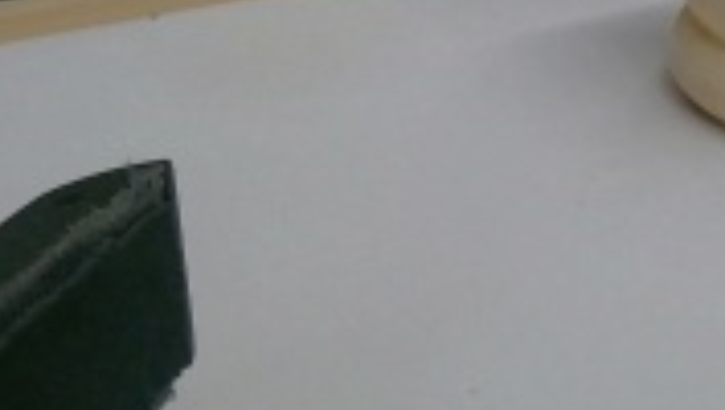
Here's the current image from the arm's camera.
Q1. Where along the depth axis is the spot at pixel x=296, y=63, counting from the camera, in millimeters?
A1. About 371 millimeters.

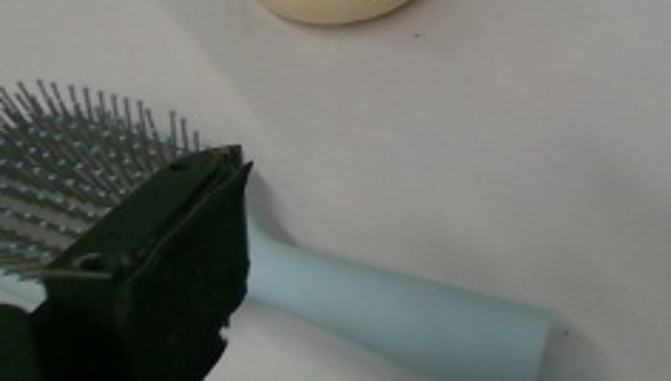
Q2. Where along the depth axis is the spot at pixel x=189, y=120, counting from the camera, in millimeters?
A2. About 266 millimeters.

